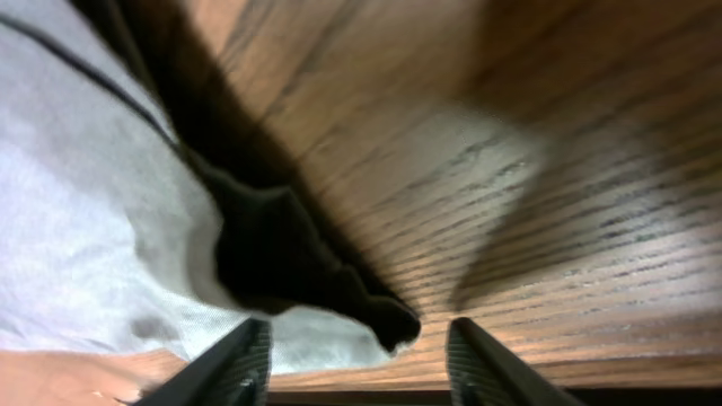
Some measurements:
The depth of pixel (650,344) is 8.7 cm.
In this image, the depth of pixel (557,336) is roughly 9.5 cm.
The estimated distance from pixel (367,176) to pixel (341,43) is 2.5 cm.
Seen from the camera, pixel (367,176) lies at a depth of 6.8 cm.
